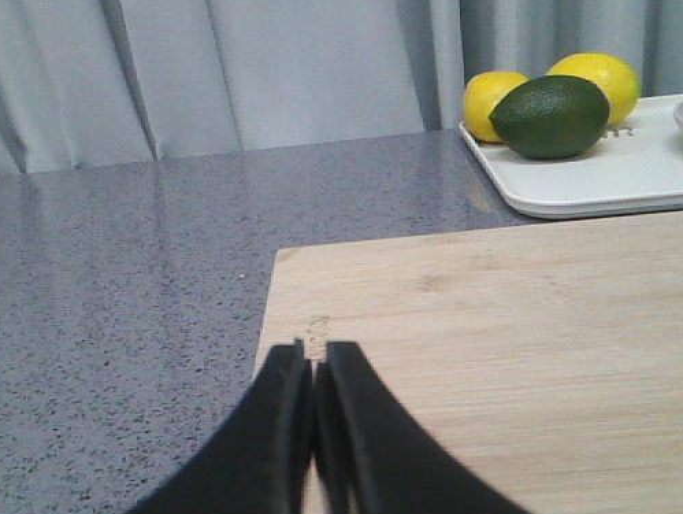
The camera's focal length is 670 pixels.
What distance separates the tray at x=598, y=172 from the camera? Looks like 501 mm.
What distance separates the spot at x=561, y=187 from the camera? Looks like 477 mm.
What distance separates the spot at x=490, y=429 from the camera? Looks like 226 mm.
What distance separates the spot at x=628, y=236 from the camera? Looks like 358 mm.
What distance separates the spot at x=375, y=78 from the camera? Looks like 662 mm.
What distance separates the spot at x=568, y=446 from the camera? Looks like 216 mm.
